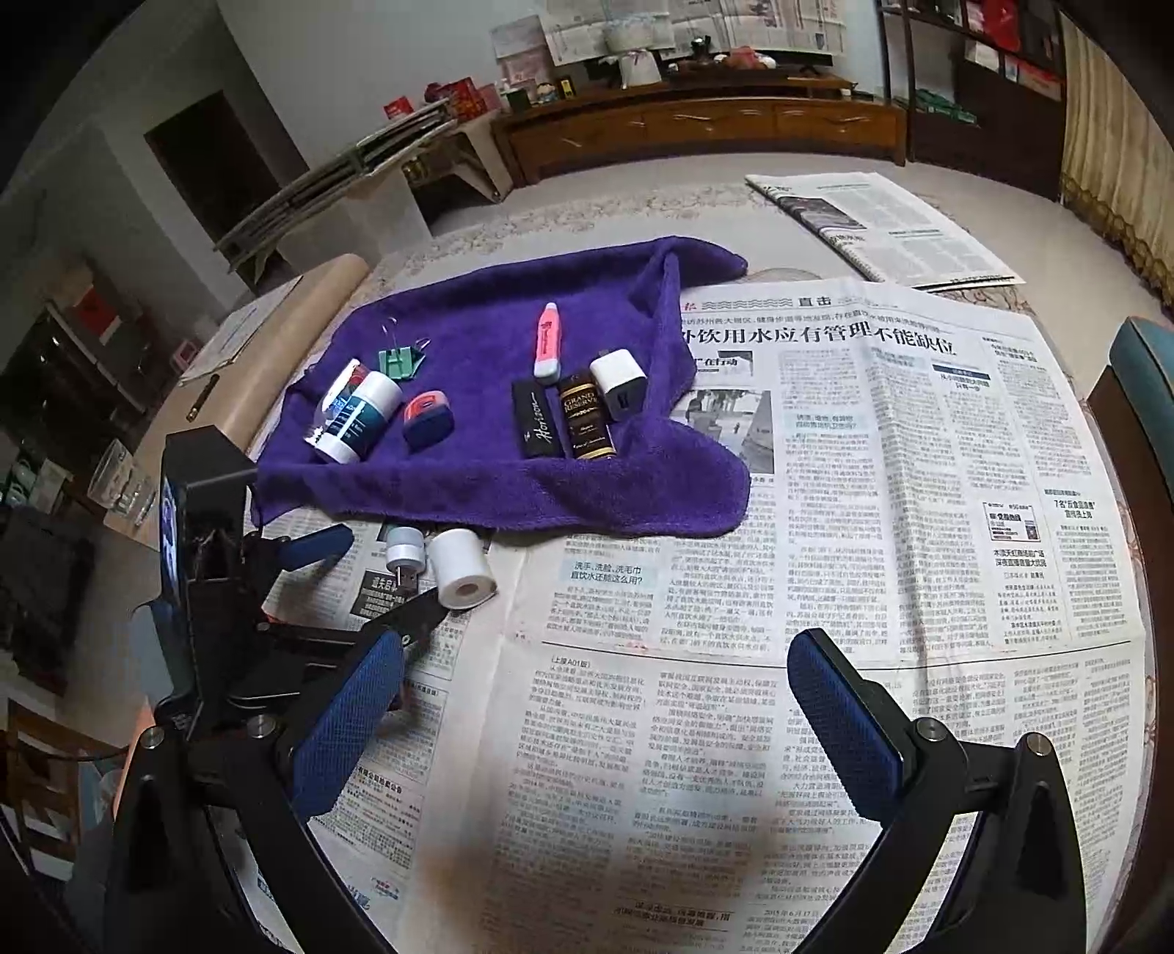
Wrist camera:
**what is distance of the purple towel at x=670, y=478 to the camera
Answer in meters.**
The camera is 0.206 m from the purple towel at x=670, y=478.

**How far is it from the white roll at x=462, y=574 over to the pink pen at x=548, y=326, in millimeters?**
Close to 190 mm.

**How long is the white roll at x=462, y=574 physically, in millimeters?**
That's around 41 mm.

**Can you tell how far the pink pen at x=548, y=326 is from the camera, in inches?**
Close to 12.0 in.

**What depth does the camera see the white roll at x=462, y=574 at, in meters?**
0.207 m or so.

